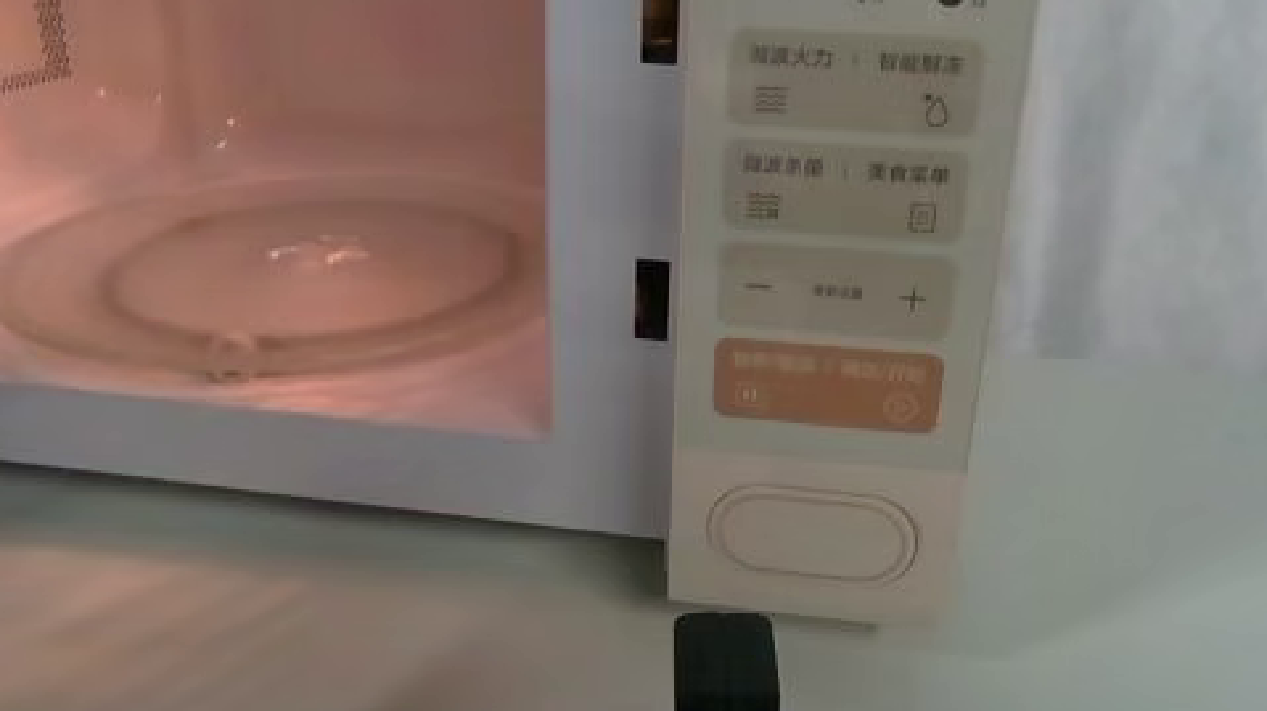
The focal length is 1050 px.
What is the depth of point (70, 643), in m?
0.295
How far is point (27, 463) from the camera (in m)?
0.377
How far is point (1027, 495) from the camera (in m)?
0.389
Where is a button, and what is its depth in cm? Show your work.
Location: (813, 535)
Endpoints: (707, 522), (917, 544)
Span in pixels = sqrt((917 - 707)^2 + (544 - 522)^2) = 211 px
Real span ≈ 5.8 cm
Depth = focal length * real span / span in pixels = 1050 * 5.8 / 211 = 28.9 cm
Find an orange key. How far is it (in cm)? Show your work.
Location: (829, 387)
Endpoints: (715, 377), (940, 394)
Span in pixels = sqrt((940 - 715)^2 + (394 - 377)^2) = 226 px
Real span ≈ 5.8 cm
Depth = focal length * real span / span in pixels = 1050 * 5.8 / 226 = 26.9 cm
